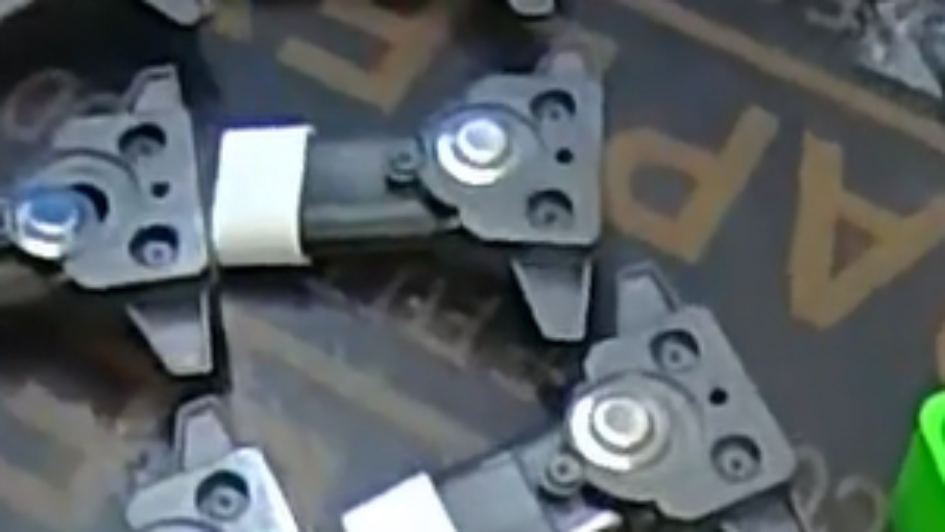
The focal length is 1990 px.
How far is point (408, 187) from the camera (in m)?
0.33
